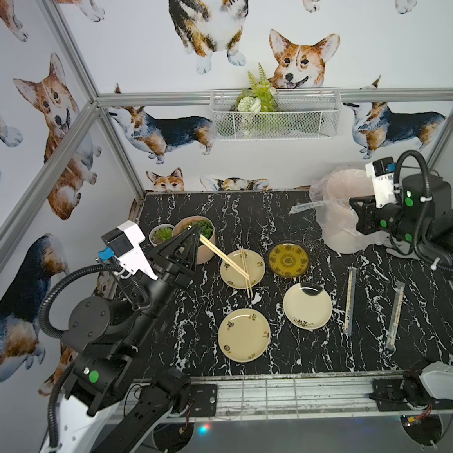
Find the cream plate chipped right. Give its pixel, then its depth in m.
(316, 309), 0.897 m
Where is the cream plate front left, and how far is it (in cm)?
(243, 332), 85.7 cm
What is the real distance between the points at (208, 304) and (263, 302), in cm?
17.3
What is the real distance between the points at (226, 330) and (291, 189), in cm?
65.0
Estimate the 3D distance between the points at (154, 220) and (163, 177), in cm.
20.0
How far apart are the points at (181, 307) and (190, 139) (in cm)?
60.3
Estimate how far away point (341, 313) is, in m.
0.903
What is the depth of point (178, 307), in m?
0.923
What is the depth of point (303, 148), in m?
1.135
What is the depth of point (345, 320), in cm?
88.7
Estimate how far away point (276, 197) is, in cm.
122.7
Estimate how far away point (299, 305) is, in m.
0.903
